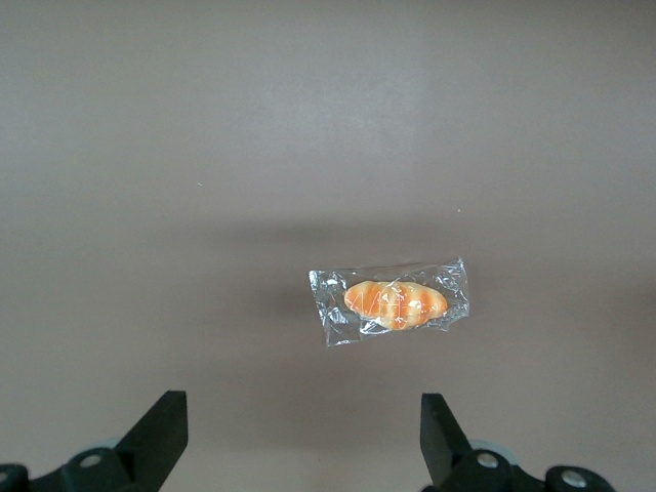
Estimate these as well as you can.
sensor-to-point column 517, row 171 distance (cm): 50
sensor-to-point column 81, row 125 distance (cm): 49
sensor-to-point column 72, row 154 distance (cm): 50
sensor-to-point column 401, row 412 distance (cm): 58
